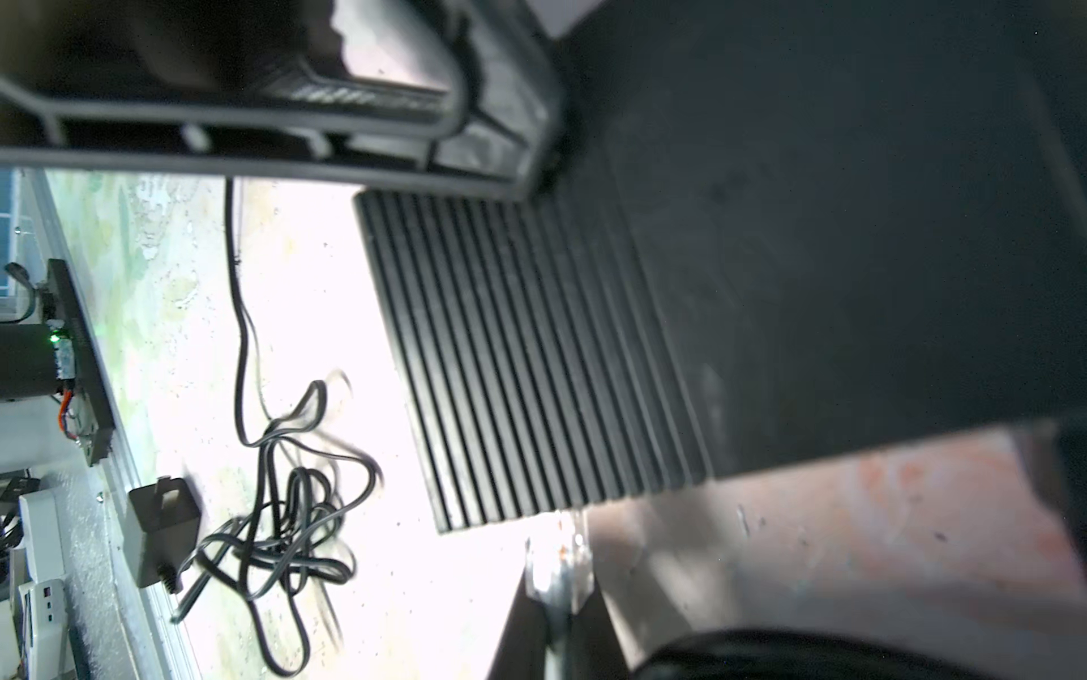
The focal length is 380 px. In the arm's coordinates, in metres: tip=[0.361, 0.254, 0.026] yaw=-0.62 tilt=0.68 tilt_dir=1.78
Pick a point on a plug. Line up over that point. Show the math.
Plug: pixel (558, 560)
Spot straight below the gripper: (567, 556)
Offset right in the image ≈ 0.007 m (measured parallel to the ground, though from here the point appears left of the landing spot)
Offset up in the image ≈ 0.009 m
Image right, in the arm's axes = (cos(yaw), sin(yaw)) = (cos(-0.62), sin(-0.62)) = (0.814, -0.581)
Image up, in the arm's axes = (-sin(yaw), cos(yaw)) = (0.581, 0.814)
Move = offset right × image right + offset up × image up = 0.007 × (0.814, -0.581) + 0.009 × (0.581, 0.814) = (0.011, 0.003) m
Goal = tip + move = (0.361, 0.254) + (0.011, 0.003) = (0.372, 0.257) m
Distance to move = √(0.011² + 0.003²) = 0.011 m
Lined up before the move (within 0.02 m)? 0.011 < 0.02, so yes
